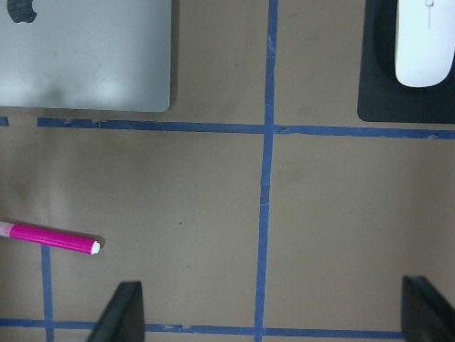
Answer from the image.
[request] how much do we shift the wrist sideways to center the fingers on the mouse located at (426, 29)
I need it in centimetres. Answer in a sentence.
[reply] The sideways correction needed to align the end effector with the mouse located at (426, 29) is 17.2cm right.
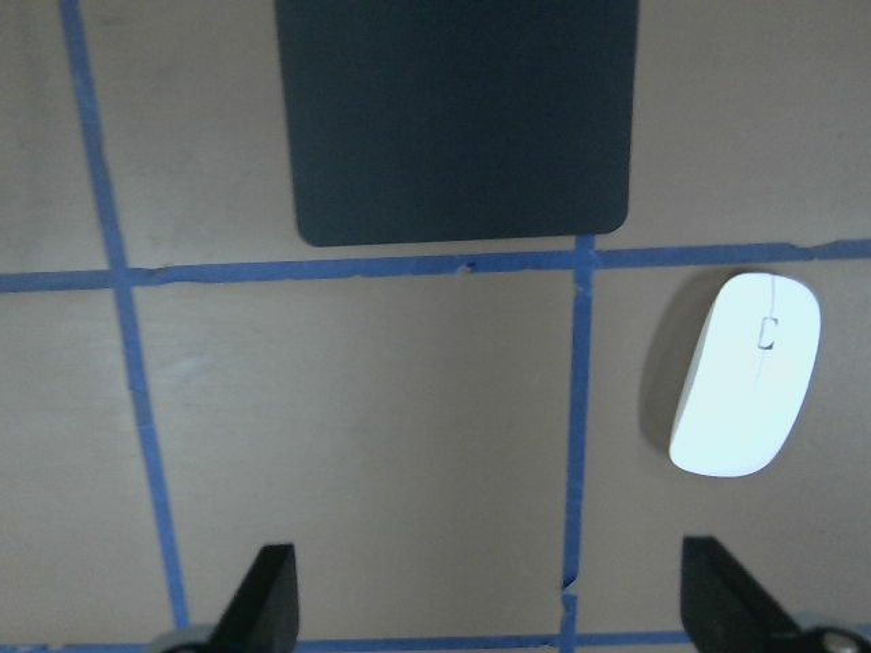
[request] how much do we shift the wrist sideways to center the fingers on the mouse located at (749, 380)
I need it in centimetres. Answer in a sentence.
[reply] The sideways correction needed to align the end effector with the mouse located at (749, 380) is 14.2cm right.
